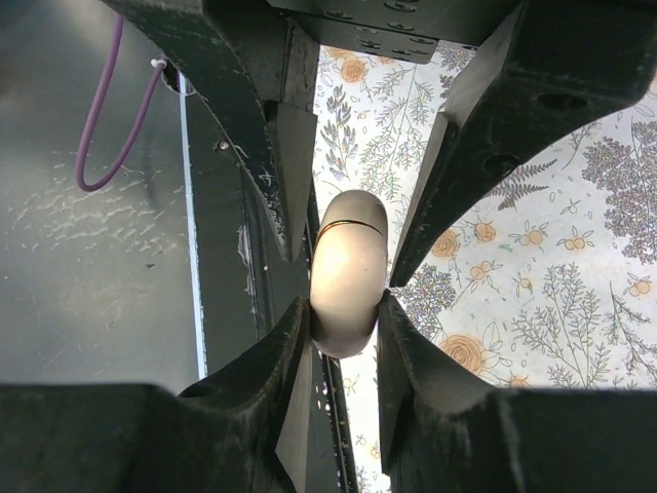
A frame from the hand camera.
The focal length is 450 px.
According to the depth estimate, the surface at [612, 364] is 0.352 m from the camera.
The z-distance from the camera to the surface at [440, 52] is 0.461 m.
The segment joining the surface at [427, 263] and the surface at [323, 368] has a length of 0.138 m.
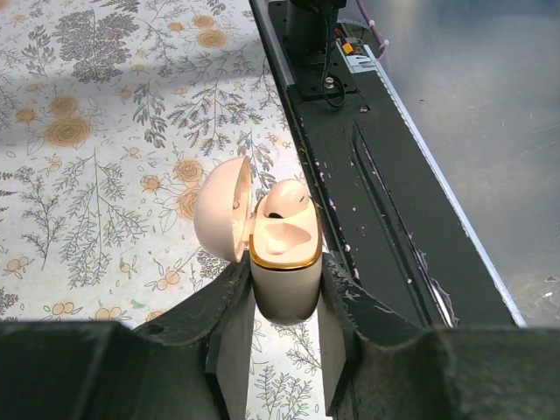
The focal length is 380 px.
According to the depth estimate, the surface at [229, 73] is 0.468 m from the camera.
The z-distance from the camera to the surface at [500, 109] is 0.452 m.
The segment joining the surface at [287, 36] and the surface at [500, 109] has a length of 0.278 m.
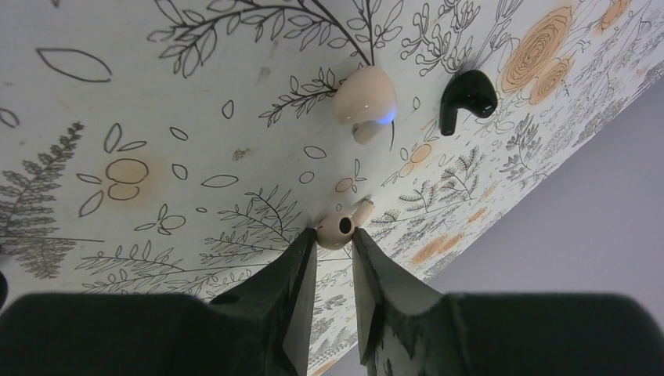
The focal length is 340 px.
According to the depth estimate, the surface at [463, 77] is 0.123 m from the camera.
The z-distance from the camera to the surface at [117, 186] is 0.080 m.
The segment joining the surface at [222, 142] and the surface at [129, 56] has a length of 0.030 m.
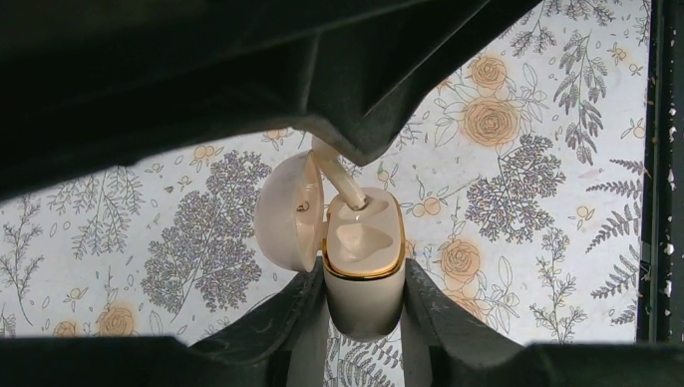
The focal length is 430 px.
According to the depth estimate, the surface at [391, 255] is 0.111 m from the camera.
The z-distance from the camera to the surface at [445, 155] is 0.310 m.
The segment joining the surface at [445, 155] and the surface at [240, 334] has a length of 0.253 m.
